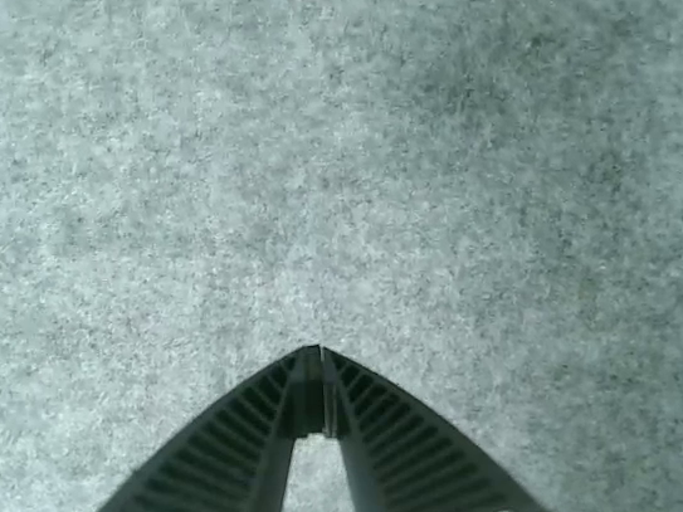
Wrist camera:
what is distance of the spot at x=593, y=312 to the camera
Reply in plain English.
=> About 21.7 centimeters from the camera.
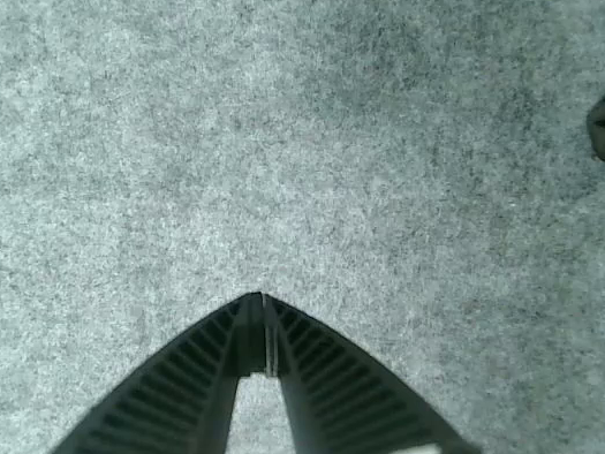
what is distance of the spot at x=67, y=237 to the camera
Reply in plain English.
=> About 20.4 centimeters from the camera.
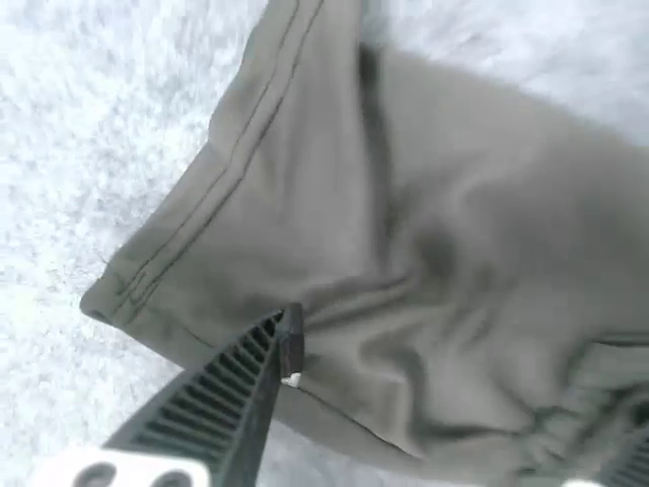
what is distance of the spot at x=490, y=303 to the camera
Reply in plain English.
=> About 17.2 centimeters from the camera.
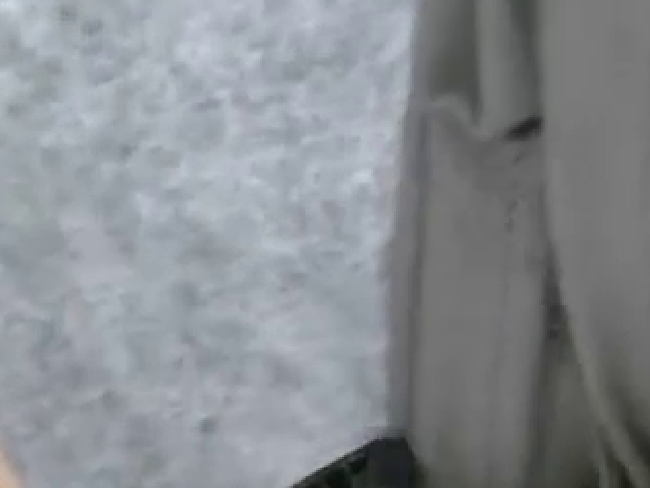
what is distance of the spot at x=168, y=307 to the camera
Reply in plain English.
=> About 11.8 centimeters from the camera.
